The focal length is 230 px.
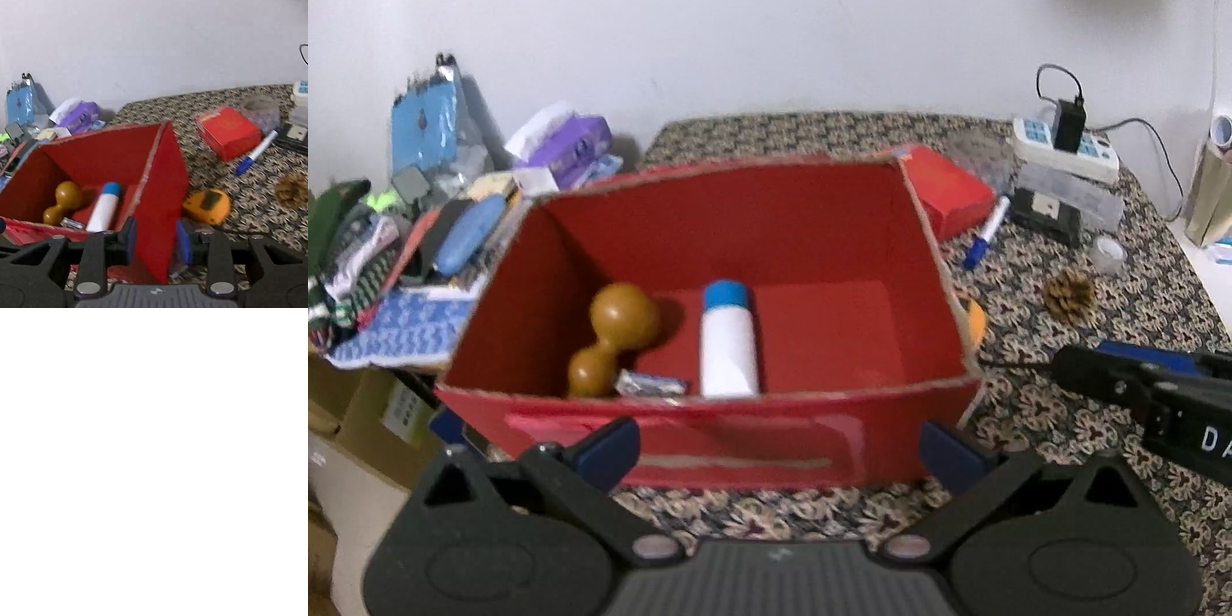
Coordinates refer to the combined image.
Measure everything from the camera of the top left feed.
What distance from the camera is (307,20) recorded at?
0.418 meters

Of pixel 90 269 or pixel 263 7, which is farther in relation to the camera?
pixel 263 7

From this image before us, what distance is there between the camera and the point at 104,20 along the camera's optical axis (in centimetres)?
62.6

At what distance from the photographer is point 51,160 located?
0.456m

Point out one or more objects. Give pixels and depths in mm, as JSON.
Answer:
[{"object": "open red cardboard box", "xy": [159, 182], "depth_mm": 270}, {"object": "pine cone", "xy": [292, 191], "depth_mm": 264}, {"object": "blue-capped marker", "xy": [257, 153], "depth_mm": 375}, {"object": "small red carton", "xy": [226, 133], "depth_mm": 398}, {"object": "blue cap", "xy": [111, 188], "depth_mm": 411}, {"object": "orange tape measure", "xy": [207, 206], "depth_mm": 315}]

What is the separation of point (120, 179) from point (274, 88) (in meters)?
0.477

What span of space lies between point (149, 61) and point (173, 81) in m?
0.096

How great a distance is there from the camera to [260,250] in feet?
0.237

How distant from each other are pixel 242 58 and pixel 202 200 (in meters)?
0.451

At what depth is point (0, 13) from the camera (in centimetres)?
69.3

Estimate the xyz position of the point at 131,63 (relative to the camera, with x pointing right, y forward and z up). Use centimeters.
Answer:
(-7.4, 70.5, 29.6)

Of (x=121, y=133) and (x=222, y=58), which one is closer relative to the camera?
(x=121, y=133)

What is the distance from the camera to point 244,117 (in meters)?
0.417

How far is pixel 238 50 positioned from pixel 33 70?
82.2 cm

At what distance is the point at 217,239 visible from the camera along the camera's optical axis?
8.5cm

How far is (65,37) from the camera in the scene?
0.706m

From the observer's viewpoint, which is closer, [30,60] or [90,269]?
[90,269]

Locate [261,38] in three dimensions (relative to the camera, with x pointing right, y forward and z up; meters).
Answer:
(0.287, 0.510, 0.316)
